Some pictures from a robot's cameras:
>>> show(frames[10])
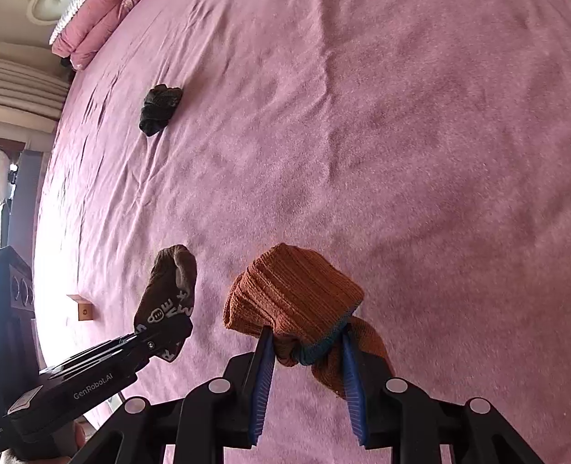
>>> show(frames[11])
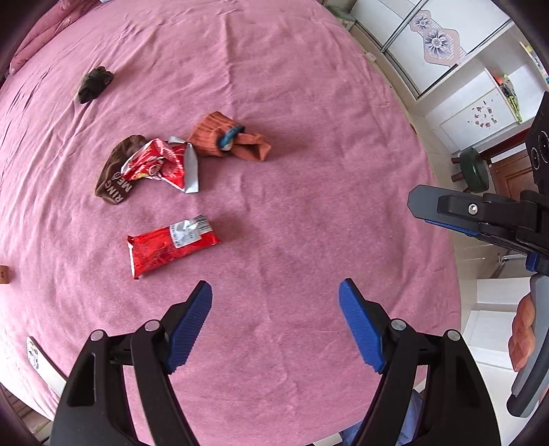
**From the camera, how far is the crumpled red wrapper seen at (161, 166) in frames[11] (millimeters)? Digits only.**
210

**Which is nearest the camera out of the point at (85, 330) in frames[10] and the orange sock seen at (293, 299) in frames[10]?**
orange sock seen at (293, 299) in frames[10]

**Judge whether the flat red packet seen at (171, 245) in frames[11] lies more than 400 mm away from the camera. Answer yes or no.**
no

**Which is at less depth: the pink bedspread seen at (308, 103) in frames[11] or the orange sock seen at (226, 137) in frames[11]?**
orange sock

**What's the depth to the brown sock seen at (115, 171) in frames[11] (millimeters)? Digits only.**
199

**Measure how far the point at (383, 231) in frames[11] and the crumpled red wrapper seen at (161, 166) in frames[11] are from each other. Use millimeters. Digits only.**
299

